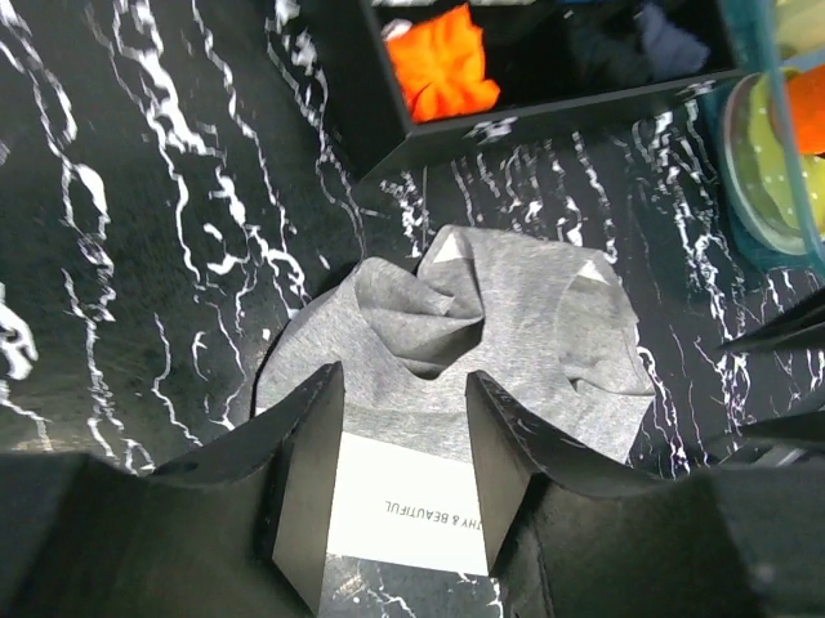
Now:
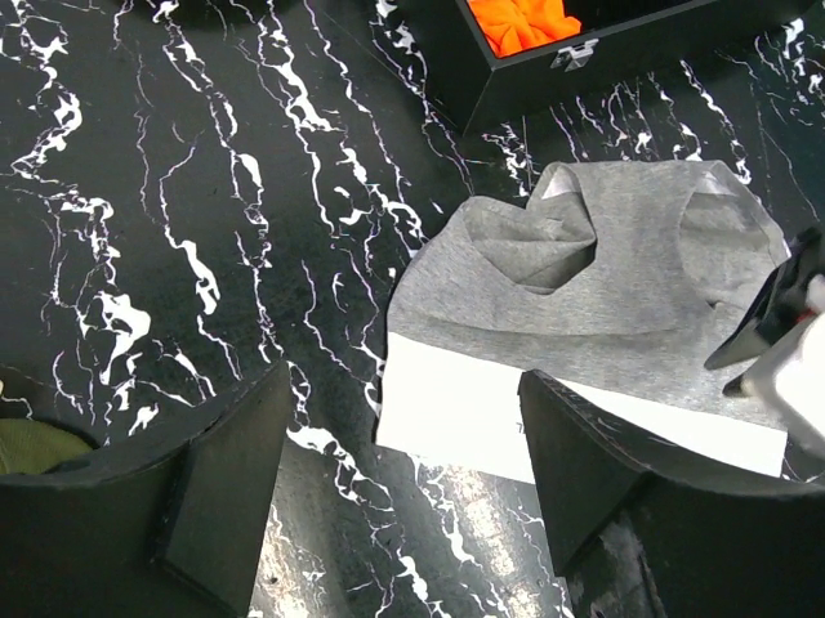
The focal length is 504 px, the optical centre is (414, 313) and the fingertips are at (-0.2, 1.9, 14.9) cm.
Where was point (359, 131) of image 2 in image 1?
[240, 159]
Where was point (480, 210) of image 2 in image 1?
[370, 271]
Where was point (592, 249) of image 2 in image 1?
[479, 327]
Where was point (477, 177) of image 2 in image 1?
[371, 230]
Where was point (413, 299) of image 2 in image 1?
[289, 372]
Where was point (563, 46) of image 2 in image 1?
[481, 121]
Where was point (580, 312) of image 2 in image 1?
[460, 391]
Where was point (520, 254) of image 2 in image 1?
[408, 327]
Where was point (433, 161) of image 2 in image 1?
[324, 206]
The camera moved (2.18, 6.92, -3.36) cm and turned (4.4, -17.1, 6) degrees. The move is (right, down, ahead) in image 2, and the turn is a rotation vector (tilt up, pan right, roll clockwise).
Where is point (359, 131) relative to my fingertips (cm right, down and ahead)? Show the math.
Match in image 1: (240, 159)
Lens distortion: small
With the camera's turn undone = (240, 159) rotated by (-4.4, 17.1, -6) degrees = (387, 218)
Disparity in y = 218 − 131 = 87 px
Pixels from centre = 218 − 313 = -95 px
Depth = (focal length × move down − pixels from centre × move ahead) ÷ disparity = (504 × 6.92 − (-95) × (-3.36)) ÷ 87 = (3487.68 − 319.2) ÷ 87 = 3168.48 ÷ 87 = 36.4 cm
Right of the camera = (x − centre x) × depth ÷ focal length = (359 − 414) × 36.4 ÷ 504 = -4.0 cm
Down from the camera = (y − centre y) × depth ÷ focal length = (131 − 313) × 36.4 ÷ 504 = -13.1 cm
Offset = (right, down, depth) − fingertips = (-4.0, -13.1, 36.4) − (-0.2, 1.9, 14.9) = (-3.8, -15.0, 21.5) cm
Is that point where the fingertips would close? no
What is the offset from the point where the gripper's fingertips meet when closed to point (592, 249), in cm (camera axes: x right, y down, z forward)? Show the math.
Match in image 1: (479, 327)
Lens distortion: small
With the camera's turn undone = (479, 327) rotated by (-4.4, 17.1, -6) degrees = (647, 353)
Disparity in y = 353 − 249 = 104 px
Pixels from centre = 353 − 313 = 40 px
Depth = (focal length × move down − pixels from centre × move ahead) ÷ disparity = (504 × 6.92 − 40 × (-3.36)) ÷ 104 = (3487.68 − (-134.4)) ÷ 104 = 3622.08 ÷ 104 = 34.8 cm
Right of the camera = (x − centre x) × depth ÷ focal length = (592 − 414) × 34.8 ÷ 504 = 12.3 cm
Down from the camera = (y − centre y) × depth ÷ focal length = (249 − 313) × 34.8 ÷ 504 = -4.4 cm
Offset = (right, down, depth) − fingertips = (12.3, -4.4, 34.8) − (-0.2, 1.9, 14.9) = (12.5, -6.3, 19.9) cm
Is that point where the fingertips would close? no
